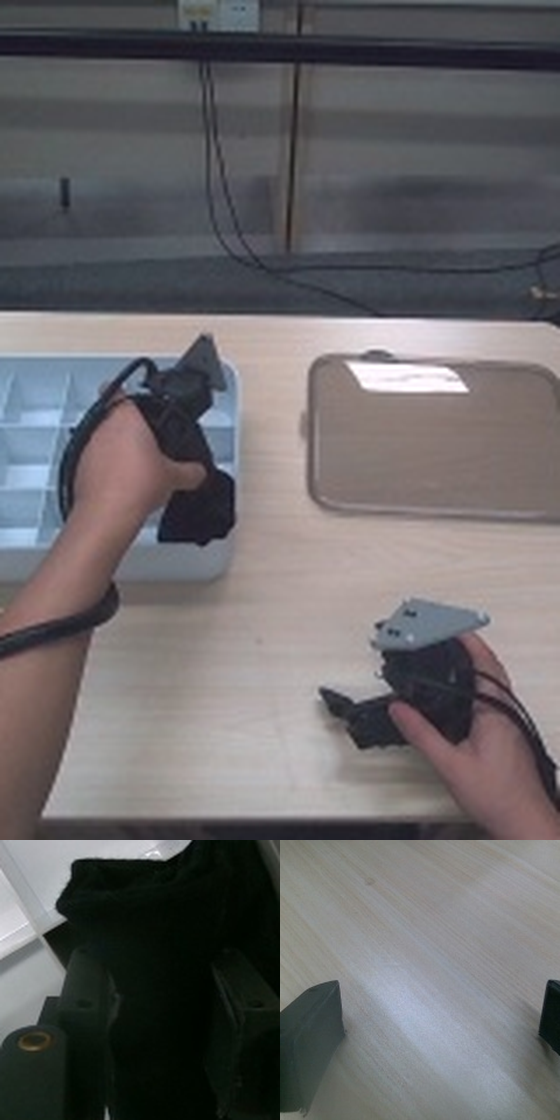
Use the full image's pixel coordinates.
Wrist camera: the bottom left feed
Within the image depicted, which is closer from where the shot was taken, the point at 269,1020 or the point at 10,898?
the point at 269,1020

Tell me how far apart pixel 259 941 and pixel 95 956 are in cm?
3.8

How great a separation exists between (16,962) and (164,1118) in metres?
0.092

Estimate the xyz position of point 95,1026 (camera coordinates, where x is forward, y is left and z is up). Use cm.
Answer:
(7.6, 0.8, -0.8)

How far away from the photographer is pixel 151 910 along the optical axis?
0.084m

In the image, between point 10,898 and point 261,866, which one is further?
point 10,898

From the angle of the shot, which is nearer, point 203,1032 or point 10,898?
point 203,1032

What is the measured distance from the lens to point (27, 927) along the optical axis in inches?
6.30

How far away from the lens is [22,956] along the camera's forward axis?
163 mm

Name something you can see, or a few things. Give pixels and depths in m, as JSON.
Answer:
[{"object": "black cloth", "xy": [178, 927], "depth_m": 0.086}]

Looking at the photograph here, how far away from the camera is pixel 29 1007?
0.169m

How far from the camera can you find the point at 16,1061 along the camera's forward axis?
6.5 cm

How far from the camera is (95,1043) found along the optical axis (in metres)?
0.077

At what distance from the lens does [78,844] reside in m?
0.159

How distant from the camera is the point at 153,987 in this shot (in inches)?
3.59

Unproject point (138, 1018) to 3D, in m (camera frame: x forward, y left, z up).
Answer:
(0.093, 0.001, -0.008)

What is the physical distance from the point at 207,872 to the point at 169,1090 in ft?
0.162

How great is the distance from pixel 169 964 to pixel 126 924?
1.3 centimetres
